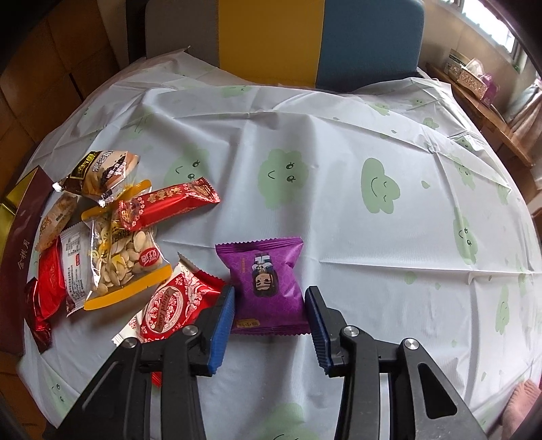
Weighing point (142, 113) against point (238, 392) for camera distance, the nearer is point (238, 392).
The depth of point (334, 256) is 6 inches.
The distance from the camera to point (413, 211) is 7 inches.
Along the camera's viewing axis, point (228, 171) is 7 inches out.
